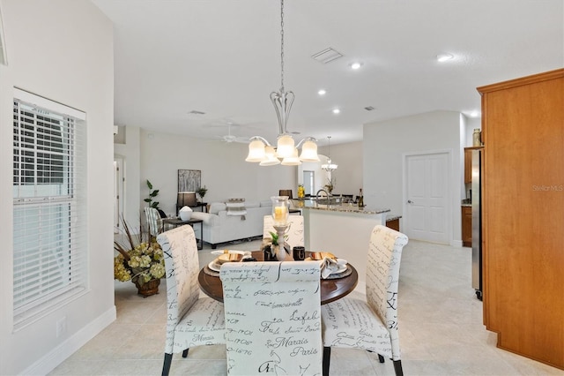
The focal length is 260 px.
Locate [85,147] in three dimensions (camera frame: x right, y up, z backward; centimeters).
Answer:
(-162, 33, -215)

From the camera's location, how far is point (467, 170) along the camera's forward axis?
549cm

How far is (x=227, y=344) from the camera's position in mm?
1167

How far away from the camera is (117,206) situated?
268 inches

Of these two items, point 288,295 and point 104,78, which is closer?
point 288,295

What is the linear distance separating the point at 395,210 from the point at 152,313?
17.9 feet

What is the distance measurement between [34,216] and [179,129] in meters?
5.75

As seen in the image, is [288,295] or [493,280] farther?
[493,280]

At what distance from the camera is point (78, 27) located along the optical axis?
211 cm

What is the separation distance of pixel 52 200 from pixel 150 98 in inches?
128

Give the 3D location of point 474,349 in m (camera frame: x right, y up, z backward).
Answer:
(1.49, -1.25, -2.03)

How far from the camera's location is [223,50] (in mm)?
3033

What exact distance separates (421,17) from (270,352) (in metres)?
2.95

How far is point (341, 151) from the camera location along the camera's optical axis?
10.2 metres

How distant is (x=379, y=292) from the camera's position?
1.70 meters

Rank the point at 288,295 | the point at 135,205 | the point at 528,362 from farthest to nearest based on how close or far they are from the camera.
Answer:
the point at 135,205 > the point at 528,362 > the point at 288,295

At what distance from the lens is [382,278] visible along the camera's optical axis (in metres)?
1.67

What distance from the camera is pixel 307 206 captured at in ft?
13.2

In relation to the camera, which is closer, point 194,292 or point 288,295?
point 288,295

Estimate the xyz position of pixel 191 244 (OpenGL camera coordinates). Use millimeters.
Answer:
(-682, -429, -1979)

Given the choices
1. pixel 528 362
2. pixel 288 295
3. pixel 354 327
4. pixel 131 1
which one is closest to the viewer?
pixel 288 295

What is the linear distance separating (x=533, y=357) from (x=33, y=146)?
383 cm

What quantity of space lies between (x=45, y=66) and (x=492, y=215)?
3470mm
